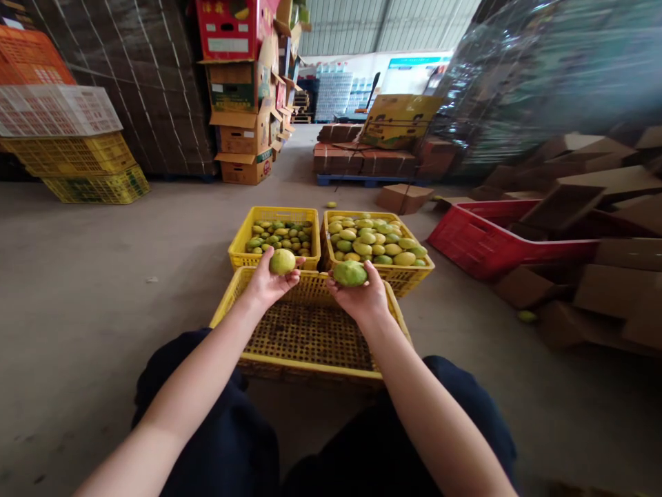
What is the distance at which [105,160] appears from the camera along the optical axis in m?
1.113

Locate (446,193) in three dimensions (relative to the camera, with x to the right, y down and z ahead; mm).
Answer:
(1018, -680, 2392)

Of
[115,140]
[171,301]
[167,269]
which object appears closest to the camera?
[171,301]

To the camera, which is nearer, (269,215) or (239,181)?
(269,215)

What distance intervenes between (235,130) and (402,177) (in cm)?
153.9

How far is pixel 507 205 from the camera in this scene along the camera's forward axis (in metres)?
1.546

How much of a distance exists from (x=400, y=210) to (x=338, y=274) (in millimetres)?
1541

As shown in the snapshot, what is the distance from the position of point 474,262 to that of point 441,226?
293 mm

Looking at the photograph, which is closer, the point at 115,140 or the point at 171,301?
the point at 171,301

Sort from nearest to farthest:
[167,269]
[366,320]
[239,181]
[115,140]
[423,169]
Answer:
[366,320] < [167,269] < [115,140] < [239,181] < [423,169]

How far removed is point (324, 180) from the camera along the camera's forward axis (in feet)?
6.413

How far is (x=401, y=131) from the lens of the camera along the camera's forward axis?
6.939 feet

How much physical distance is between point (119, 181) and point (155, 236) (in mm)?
781

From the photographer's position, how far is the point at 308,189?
1962mm

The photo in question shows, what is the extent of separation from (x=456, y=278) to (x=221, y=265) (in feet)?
3.899

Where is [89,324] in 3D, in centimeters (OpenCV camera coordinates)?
(-88.5, 38.8, 61.5)

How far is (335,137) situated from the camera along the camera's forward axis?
7.709 ft

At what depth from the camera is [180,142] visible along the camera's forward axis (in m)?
1.513

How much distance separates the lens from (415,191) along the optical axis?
69.50 inches

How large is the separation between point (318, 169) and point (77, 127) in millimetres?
1684

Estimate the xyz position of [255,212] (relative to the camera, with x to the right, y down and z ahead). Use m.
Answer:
(-0.390, -0.250, 1.071)

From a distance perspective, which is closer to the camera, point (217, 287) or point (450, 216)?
point (217, 287)

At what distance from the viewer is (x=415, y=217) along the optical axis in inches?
71.94
